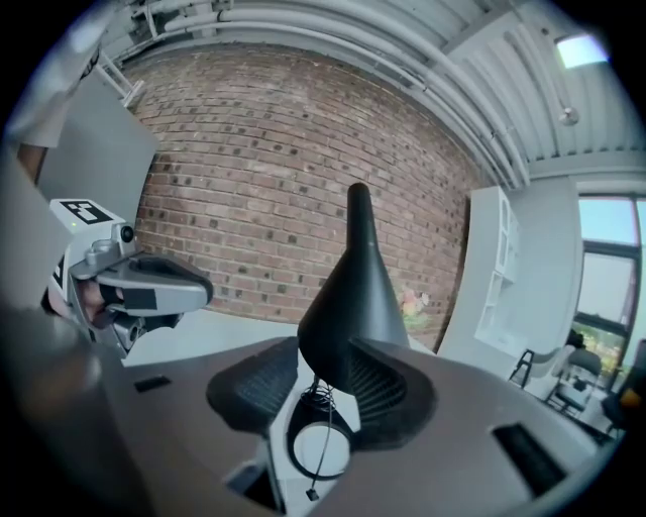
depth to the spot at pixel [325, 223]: 0.712m
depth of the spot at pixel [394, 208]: 0.812m
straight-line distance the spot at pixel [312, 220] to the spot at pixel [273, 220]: 0.180m
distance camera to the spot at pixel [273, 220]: 0.646m
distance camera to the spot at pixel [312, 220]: 0.694m
